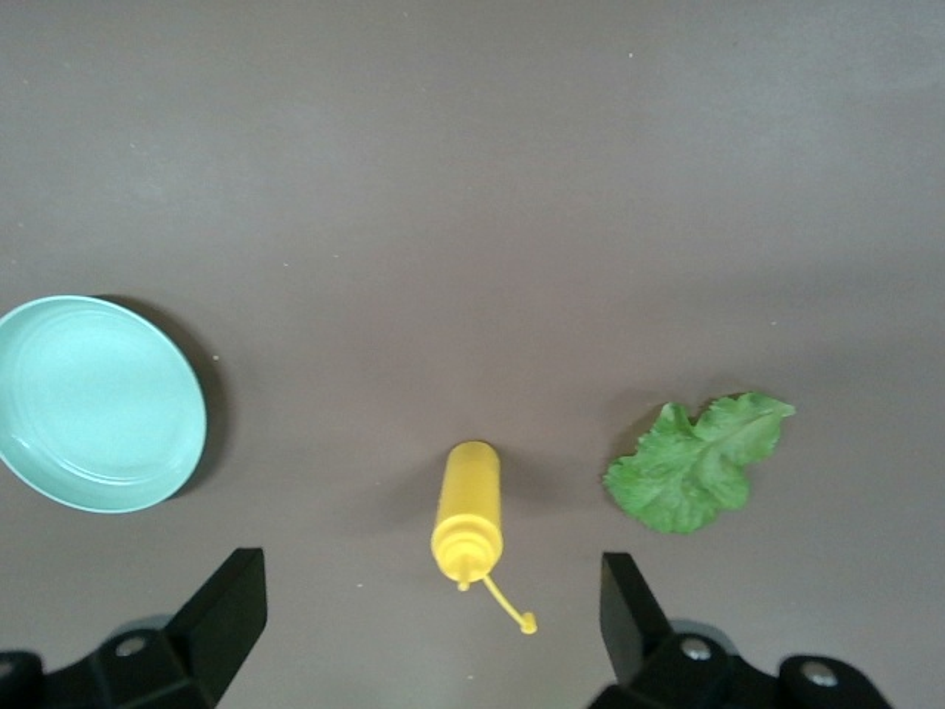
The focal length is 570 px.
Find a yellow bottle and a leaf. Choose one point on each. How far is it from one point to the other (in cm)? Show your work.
Yellow bottle: at (467, 532), depth ≈ 37.3 cm
Leaf: at (684, 473), depth ≈ 50.2 cm
Gap across the image ≈ 19.0 cm
Depth gap = 50.2 - 37.3 = 12.9 cm
Total distance = √(gap across the image² + depth gap²) = √(19.0² + 12.9²) = 23.0 cm
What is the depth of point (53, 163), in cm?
45.7
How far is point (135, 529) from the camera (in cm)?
54.4
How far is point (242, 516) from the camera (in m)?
0.537
